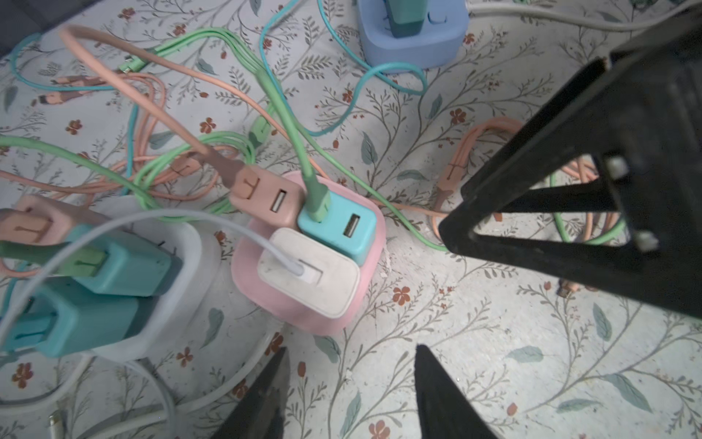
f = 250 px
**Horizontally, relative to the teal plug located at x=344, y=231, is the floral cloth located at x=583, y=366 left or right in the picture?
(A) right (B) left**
(A)

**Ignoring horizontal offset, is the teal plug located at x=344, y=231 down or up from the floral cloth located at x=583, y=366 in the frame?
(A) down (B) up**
(B)

